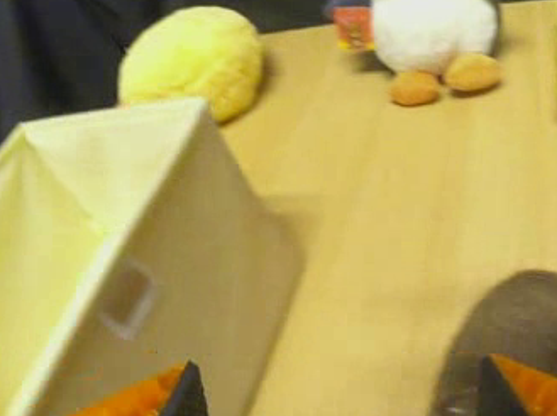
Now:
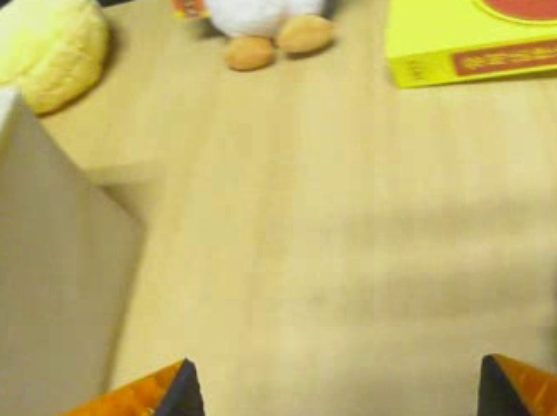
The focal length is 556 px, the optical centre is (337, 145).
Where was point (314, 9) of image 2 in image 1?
[482, 48]
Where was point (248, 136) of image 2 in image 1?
[415, 169]
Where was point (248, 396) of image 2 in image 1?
out of view
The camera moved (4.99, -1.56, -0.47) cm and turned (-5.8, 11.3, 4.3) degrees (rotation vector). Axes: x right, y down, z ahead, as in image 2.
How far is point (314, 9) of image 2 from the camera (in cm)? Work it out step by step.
Match in image 1: (482, 48)
Lens distortion: too large to triangulate
Estimated depth ≈ 50.5 cm
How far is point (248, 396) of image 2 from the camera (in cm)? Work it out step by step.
Match in image 1: out of view, so can't triangulate
Estimated depth ≈ 31.1 cm
